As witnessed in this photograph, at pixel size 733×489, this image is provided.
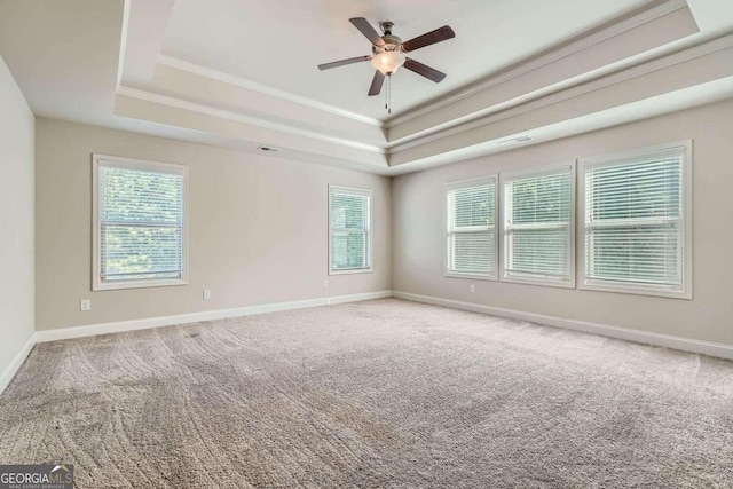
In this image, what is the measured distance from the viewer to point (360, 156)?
6062 mm

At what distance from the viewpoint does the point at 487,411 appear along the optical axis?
2402 millimetres

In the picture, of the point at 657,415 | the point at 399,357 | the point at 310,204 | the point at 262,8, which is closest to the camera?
the point at 657,415

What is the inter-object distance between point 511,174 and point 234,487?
507 centimetres

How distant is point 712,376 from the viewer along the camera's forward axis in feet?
9.95

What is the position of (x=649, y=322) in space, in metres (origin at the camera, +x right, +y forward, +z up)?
(3.16, 3.99, -0.87)

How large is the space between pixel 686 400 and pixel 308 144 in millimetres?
5002

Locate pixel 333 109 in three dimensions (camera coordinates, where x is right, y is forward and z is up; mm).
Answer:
(-473, 5184, 1957)

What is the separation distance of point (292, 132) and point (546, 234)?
3.88 metres

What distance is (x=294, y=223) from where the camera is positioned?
234 inches

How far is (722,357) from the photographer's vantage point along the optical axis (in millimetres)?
3498

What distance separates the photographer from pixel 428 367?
326 centimetres

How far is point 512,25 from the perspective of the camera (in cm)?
322

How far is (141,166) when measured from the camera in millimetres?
4559

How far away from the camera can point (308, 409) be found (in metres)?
2.42

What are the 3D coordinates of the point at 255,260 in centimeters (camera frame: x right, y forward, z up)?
(-171, 553, -25)

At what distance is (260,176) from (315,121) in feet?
4.11

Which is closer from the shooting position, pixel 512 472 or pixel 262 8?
pixel 512 472

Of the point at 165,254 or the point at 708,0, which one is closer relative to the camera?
the point at 708,0

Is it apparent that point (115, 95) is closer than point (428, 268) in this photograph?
Yes

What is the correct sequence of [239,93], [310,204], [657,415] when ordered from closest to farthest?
[657,415] < [239,93] < [310,204]

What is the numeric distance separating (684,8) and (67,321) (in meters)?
6.70

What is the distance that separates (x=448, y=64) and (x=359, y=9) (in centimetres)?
133
